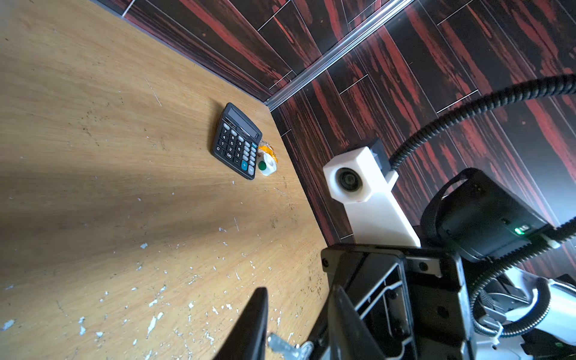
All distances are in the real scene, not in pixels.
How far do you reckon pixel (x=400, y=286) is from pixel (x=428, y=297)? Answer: roughly 0.9 inches
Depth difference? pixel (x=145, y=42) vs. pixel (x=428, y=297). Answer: roughly 10.1 inches
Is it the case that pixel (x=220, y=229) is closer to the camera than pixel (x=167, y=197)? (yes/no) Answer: no
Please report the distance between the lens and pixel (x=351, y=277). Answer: roughly 5.2 inches
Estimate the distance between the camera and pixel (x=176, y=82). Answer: roughly 16.3 inches
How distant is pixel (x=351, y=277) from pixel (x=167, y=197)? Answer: roughly 11.0 inches
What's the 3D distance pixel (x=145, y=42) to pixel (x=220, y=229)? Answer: roughly 14.4 inches
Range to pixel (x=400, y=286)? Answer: roughly 4.8 inches
